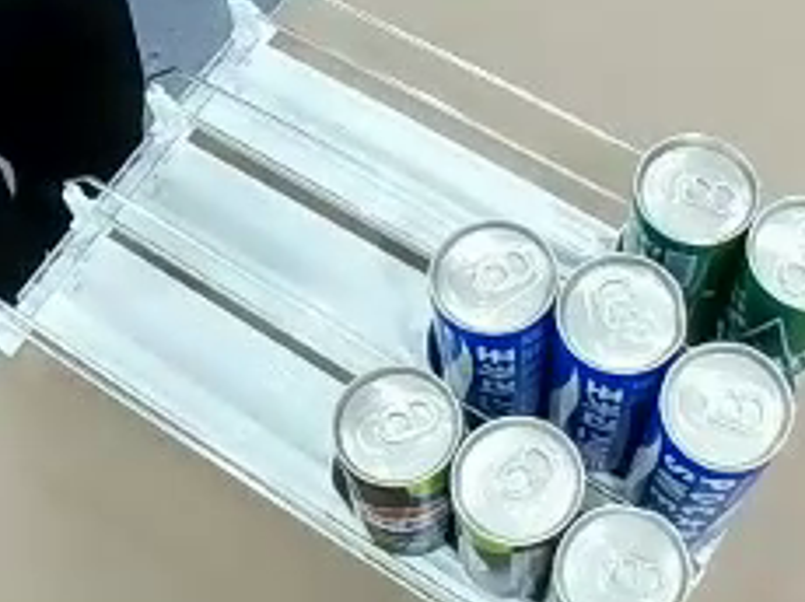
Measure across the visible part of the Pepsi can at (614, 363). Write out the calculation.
Actual span ≈ 4.1 cm
Endpoints: (557, 360), (662, 367)
Span in pixels = √((662 − 557)² + (367 − 360)²) = 105 px
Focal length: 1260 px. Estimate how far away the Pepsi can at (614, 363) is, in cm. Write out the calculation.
Distance = focal length × actual span ÷ span in pixels = 1260 × 4.1 ÷ 105 = 49.2 cm
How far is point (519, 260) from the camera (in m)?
0.495
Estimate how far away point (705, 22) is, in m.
0.681
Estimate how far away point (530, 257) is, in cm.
49.5
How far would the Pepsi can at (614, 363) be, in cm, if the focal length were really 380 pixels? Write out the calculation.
Distance = focal length × actual span ÷ span in pixels = 380 × 4.1 ÷ 105 = 14.8 cm
